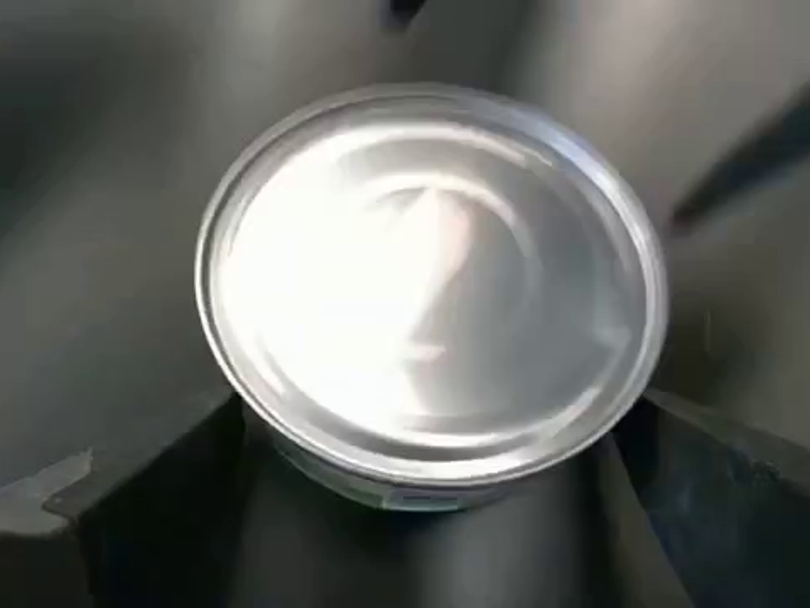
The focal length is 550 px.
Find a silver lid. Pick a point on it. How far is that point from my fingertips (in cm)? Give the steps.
Where the fingertips would meet: pixel (431, 405), depth: about 11.0 cm
Silver lid: pixel (431, 276), depth: about 9.5 cm
Forward = object depth - fingertip depth = 9.5 - 11.0 = -1.5 cm
Right of the fingertips: about -0.1 cm
Down from the fingertips: about -2.5 cm
Straight-line distance = sqrt(forward^2 + right^2 + down^2) = sqrt((-1.5)^2 + (-0.1)^2 + (-2.5)^2) = 2.9 cm
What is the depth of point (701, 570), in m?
0.082
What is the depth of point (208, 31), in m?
0.173
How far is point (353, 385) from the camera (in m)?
0.088
